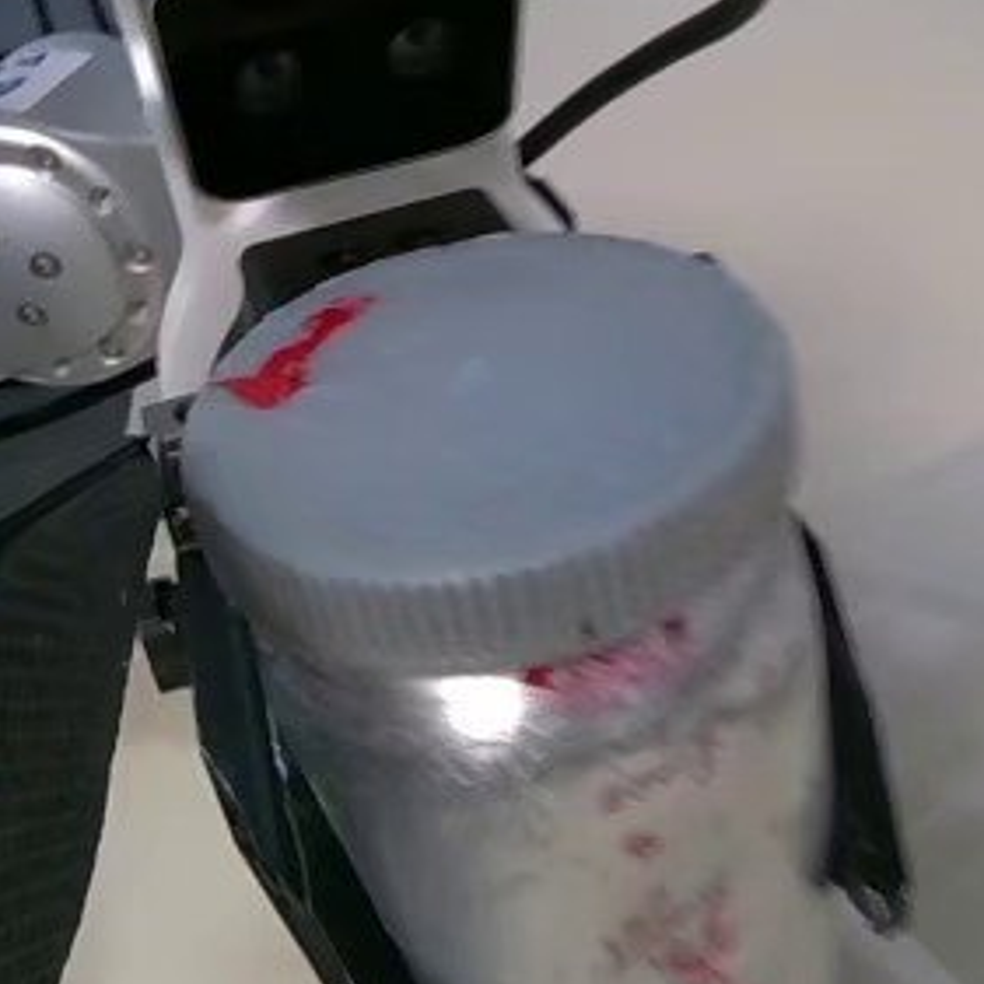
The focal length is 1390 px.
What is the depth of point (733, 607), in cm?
9.3
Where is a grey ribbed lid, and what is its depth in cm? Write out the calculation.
Position in the image: (495, 449)
Endpoints: (196, 515), (790, 396)
Apparent span = √((790 - 196)² + (515 - 396)²) = 606 px
Actual span ≈ 4.3 cm
Distance from the camera = focal length · actual span / apparent span = 1390 · 4.3 / 606 = 9.9 cm
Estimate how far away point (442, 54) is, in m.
0.159
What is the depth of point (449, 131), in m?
0.171
